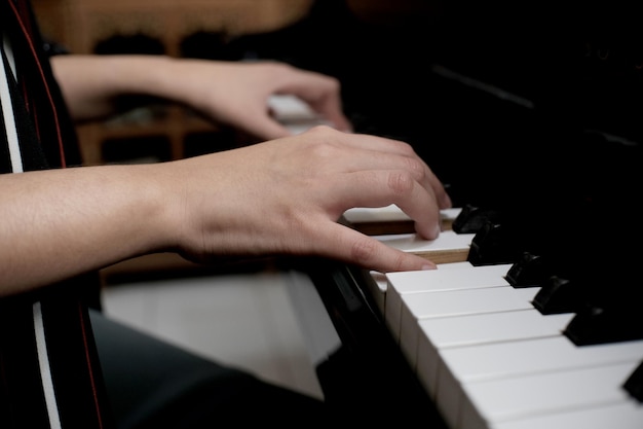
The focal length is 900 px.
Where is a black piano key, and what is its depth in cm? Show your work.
Position in the image: (493, 246)
Edge pixels: (469, 248), (518, 243)
Apparent size = sqrt((518 - 469)^2 + (248 - 243)^2) = 49 px
True size ≈ 2.2 cm
Distance from the camera = focal length * true size / apparent size = 900 * 2.2 / 49 = 40.4 cm
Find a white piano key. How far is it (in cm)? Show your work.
Position in the image: (479, 335)
Edge pixels: (411, 362), (571, 313)
Apparent size = sqrt((571 - 411)^2 + (362 - 313)^2) = 167 px
True size ≈ 6.6 cm
Distance from the camera = focal length * true size / apparent size = 900 * 6.6 / 167 = 35.6 cm
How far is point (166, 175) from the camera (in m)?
0.41
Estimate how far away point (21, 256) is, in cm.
36.6
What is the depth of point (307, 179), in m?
0.41
